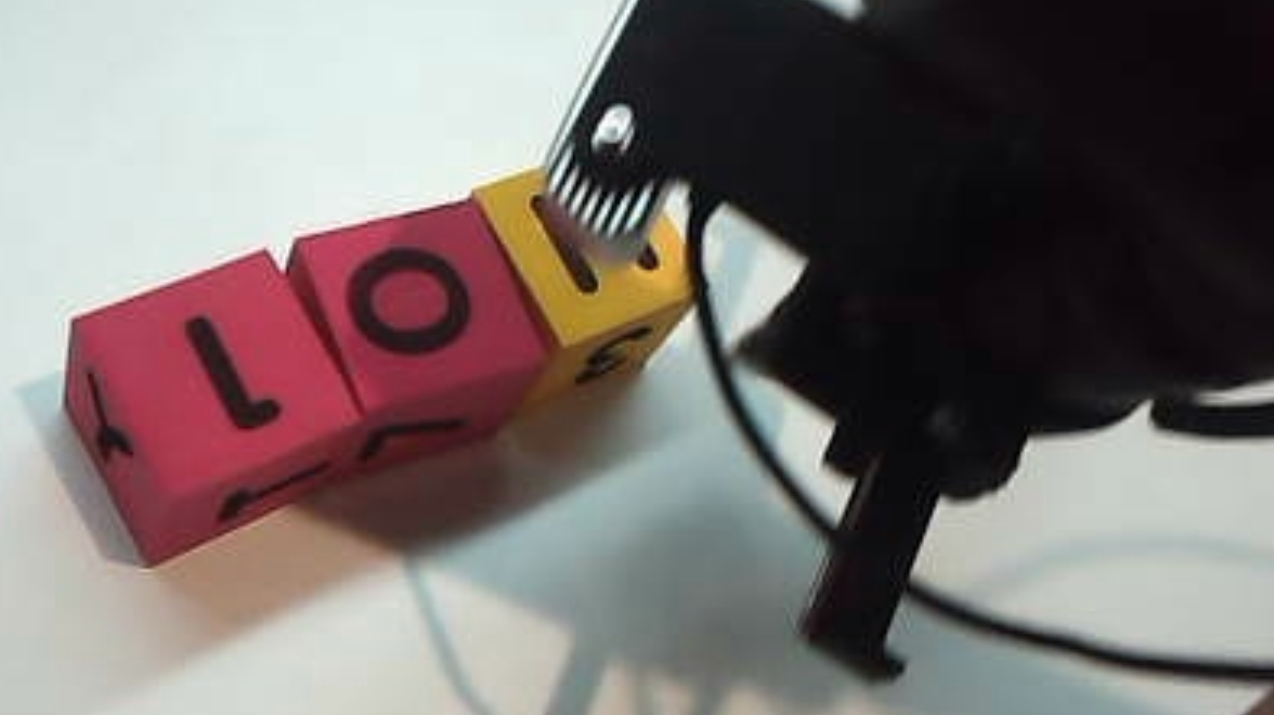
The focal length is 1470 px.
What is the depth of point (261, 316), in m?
0.33
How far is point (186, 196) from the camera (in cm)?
41.6
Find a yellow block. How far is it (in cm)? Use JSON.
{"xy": [606, 323], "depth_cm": 36.1}
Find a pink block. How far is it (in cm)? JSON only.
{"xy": [417, 307], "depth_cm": 34.7}
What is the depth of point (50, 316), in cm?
39.0
